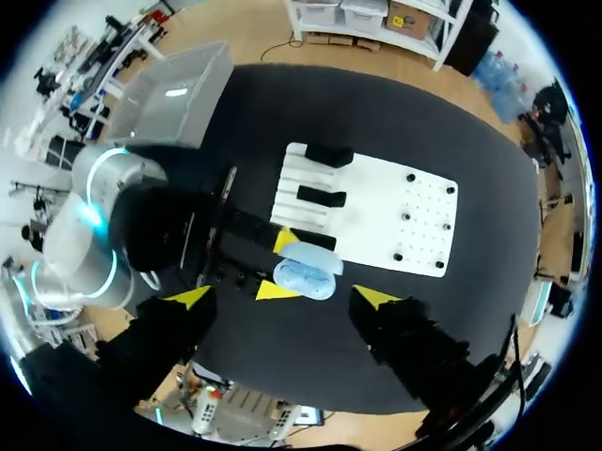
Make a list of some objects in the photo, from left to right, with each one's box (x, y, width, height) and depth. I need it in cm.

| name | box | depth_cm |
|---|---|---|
| clear plastic bin | [107, 42, 126, 106] | 37.2 |
| white pegboard tray | [271, 143, 187, 134] | 26.4 |
| black plastic block | [296, 186, 50, 22] | 25.0 |
| black plastic block | [305, 145, 49, 23] | 25.1 |

